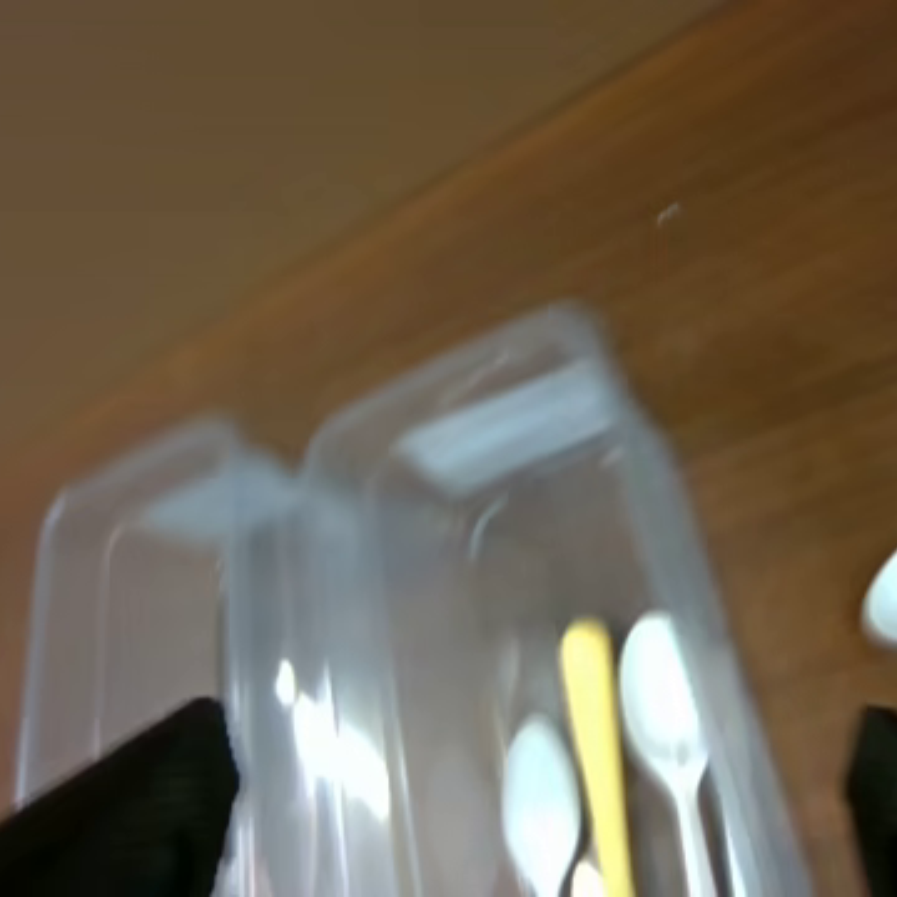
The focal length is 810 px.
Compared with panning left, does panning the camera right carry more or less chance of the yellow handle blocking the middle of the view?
more

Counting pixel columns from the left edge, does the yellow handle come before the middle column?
no

